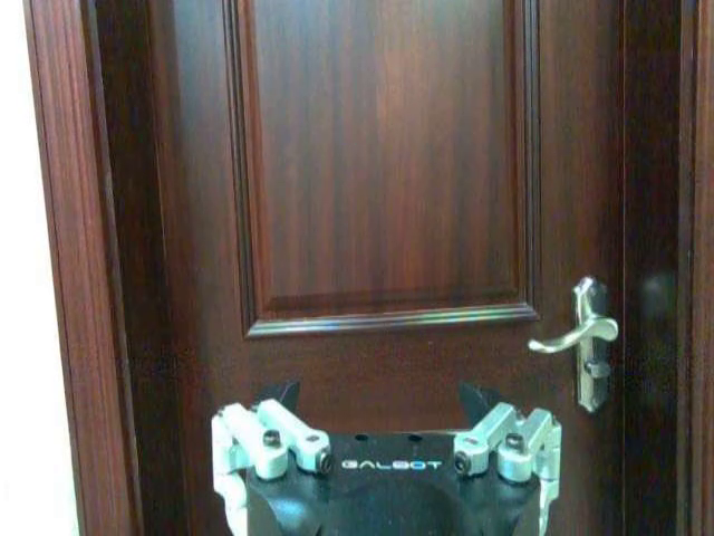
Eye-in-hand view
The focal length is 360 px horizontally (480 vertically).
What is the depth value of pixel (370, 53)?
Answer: 524 mm.
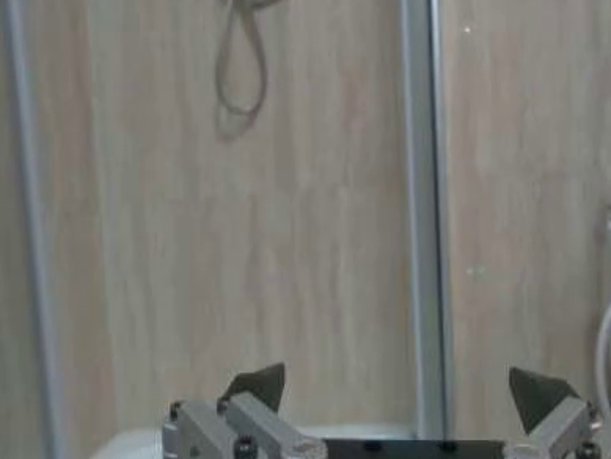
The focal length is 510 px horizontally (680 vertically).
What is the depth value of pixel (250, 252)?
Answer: 1306 mm.
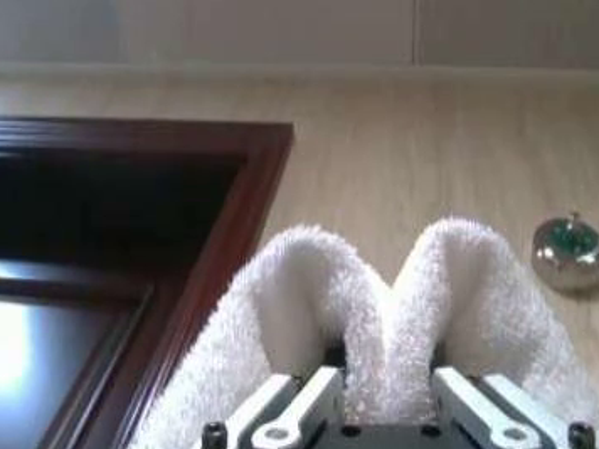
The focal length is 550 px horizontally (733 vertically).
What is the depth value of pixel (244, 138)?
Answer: 922 mm.
